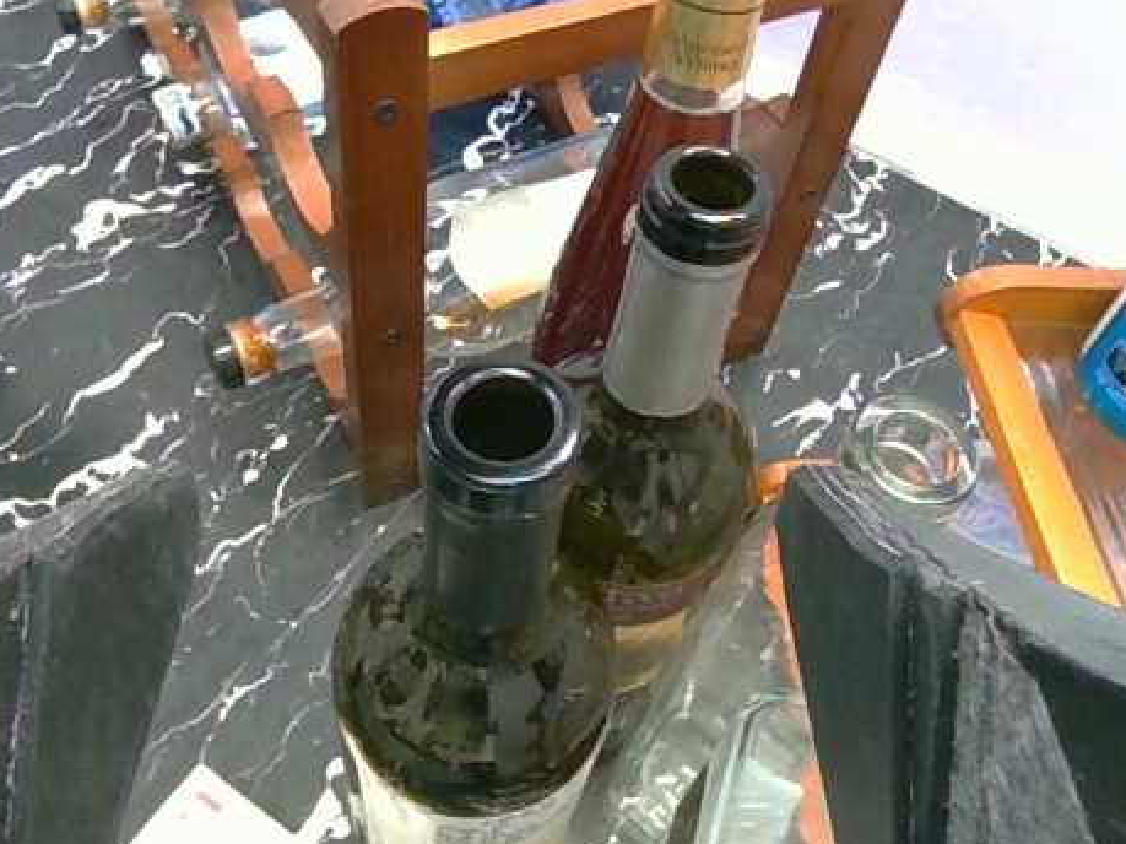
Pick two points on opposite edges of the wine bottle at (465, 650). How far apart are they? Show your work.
Actual size ≈ 7.3 cm
Edge pixels: (329, 671), (610, 628)
Size in the image = sqrt((610 - 329)^2 + (671 - 628)^2) = 284 px
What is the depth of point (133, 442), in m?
0.51
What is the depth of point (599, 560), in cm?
29.9
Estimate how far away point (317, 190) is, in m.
0.44
